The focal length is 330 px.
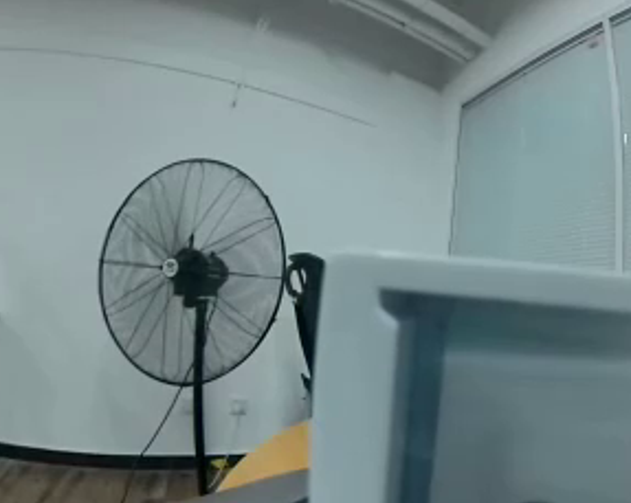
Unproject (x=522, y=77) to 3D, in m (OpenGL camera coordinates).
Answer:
(1.029, 1.000, -1.480)

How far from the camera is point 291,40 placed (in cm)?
207.1

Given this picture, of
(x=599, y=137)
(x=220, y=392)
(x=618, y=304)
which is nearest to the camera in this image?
(x=618, y=304)

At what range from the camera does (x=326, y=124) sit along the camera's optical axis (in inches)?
80.74

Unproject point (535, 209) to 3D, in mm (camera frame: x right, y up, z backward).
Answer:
(949, 215, -1253)

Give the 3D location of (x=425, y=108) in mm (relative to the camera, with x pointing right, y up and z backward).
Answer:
(713, 1038, -2215)

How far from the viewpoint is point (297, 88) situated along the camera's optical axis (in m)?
2.042

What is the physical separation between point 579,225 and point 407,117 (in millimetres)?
1471

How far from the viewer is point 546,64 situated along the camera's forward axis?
1.317m

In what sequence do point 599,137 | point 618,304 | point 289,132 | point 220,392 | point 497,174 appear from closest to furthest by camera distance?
point 618,304
point 599,137
point 497,174
point 220,392
point 289,132

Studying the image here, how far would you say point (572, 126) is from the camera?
1110 millimetres

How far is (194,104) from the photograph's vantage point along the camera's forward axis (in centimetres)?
189.5

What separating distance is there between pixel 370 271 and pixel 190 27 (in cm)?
243.7

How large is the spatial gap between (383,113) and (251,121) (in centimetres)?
83.1

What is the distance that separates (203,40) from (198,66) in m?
0.185

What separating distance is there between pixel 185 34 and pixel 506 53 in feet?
6.188

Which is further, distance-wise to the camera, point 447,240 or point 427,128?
point 427,128

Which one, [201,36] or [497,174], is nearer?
[497,174]

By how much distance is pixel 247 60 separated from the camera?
1.993 metres

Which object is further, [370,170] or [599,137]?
[370,170]

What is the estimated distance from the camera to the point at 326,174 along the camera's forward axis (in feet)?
6.565

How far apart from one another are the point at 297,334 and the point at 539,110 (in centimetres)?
174.3

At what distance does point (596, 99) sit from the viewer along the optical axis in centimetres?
99.8
